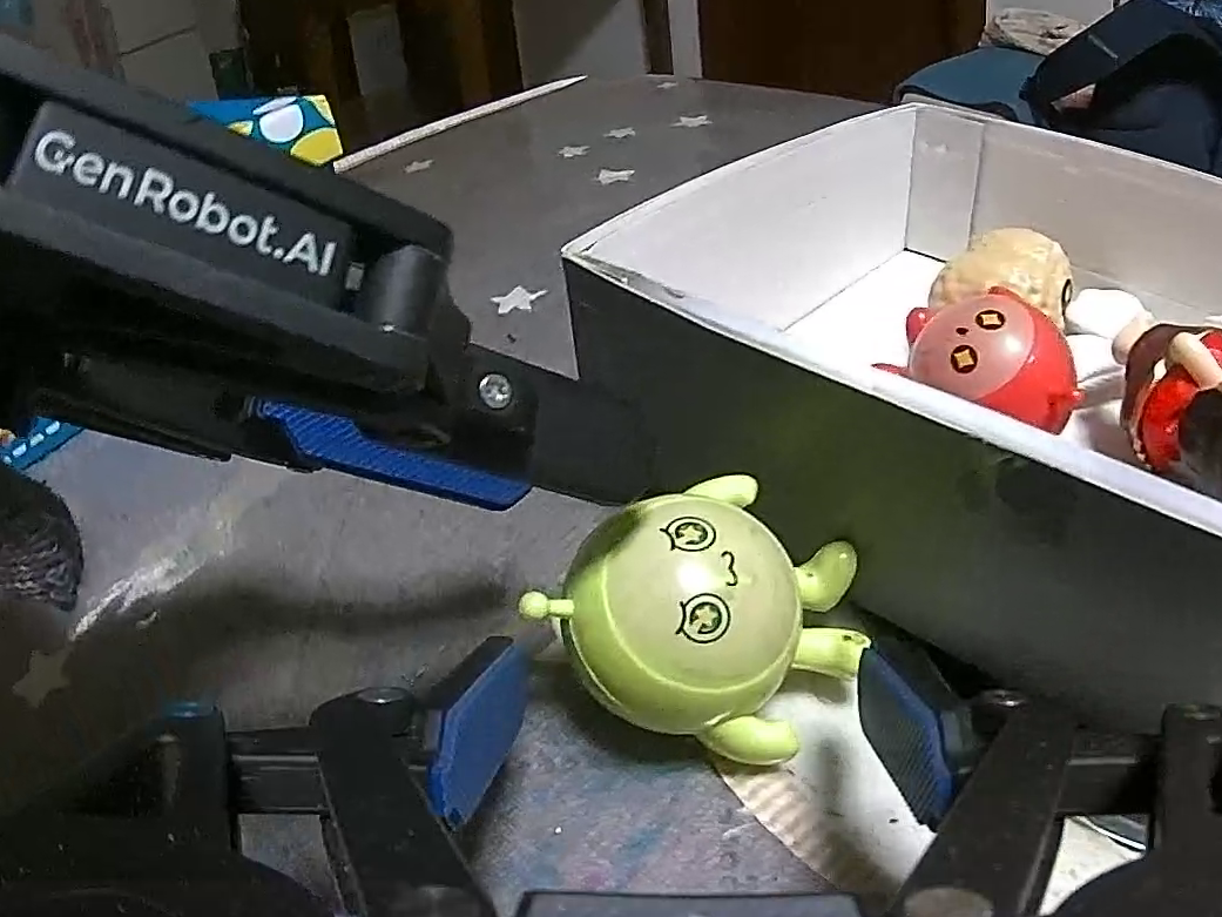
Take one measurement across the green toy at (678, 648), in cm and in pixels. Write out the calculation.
Real size ≈ 4.6 cm
Edge pixels: (625, 718), (768, 531)
Size in pixels = √((768 − 625)² + (718 − 531)²) = 235 px
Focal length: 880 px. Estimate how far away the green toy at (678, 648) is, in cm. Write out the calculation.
Depth = focal length × real size / size in pixels = 880 × 4.6 / 235 = 17.2 cm
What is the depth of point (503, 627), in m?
0.22
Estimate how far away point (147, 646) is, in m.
0.21
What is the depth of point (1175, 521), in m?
0.13
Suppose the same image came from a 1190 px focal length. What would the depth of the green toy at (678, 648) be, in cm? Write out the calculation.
Depth = focal length × real size / size in pixels = 1190 × 4.6 / 235 = 23.3 cm
